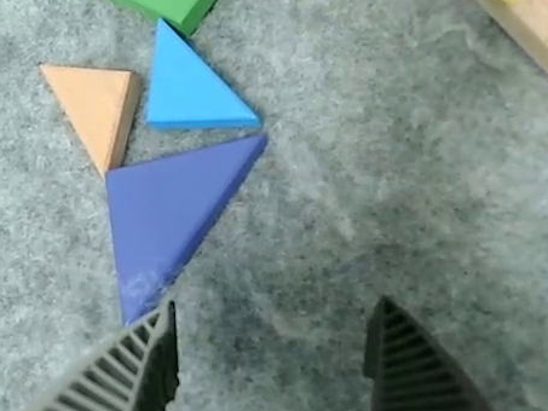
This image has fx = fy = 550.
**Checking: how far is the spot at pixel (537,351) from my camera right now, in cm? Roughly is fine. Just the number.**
12

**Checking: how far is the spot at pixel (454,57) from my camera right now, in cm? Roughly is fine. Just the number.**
14

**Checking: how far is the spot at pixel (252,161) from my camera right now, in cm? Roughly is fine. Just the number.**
14

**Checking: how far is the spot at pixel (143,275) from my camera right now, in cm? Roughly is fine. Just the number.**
13

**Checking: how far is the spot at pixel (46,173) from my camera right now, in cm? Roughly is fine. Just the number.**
15

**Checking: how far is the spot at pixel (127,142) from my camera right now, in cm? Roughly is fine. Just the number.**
15

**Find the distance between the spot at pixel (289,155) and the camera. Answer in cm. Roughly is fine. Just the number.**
14

